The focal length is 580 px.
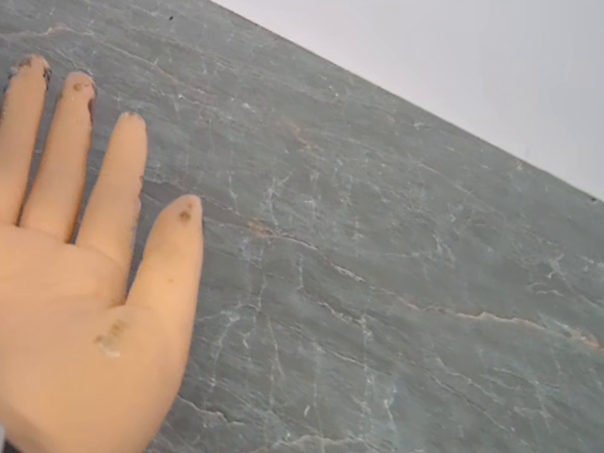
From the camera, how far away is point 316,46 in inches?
17.71

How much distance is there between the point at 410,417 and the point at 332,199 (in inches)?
4.66

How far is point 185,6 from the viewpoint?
41.8 cm

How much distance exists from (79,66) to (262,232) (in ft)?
0.442

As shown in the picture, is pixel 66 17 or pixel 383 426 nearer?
pixel 383 426

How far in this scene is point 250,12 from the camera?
1.475 ft

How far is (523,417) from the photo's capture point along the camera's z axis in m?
0.255

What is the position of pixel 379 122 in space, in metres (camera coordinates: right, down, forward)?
(0.041, -0.057, 0.403)

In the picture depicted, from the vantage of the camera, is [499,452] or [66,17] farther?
[66,17]

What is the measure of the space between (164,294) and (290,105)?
0.761ft

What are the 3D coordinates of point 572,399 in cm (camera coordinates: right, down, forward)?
(10.3, 6.8, 27.8)

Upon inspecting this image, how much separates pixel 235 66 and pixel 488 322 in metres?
0.200

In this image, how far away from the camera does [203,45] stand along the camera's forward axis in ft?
1.256

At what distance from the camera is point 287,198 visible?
0.296 m

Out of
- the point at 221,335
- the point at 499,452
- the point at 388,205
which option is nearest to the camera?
the point at 221,335

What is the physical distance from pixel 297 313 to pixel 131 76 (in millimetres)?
162

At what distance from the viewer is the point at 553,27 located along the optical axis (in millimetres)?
432

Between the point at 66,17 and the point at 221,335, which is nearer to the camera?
the point at 221,335

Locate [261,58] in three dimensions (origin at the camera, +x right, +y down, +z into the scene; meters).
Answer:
(-0.030, -0.100, 0.407)

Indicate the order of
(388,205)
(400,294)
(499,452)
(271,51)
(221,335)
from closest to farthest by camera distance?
(221,335)
(499,452)
(400,294)
(388,205)
(271,51)

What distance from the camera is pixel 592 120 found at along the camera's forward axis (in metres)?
0.445

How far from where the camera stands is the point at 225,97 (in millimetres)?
345

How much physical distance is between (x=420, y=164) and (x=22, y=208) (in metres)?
0.263
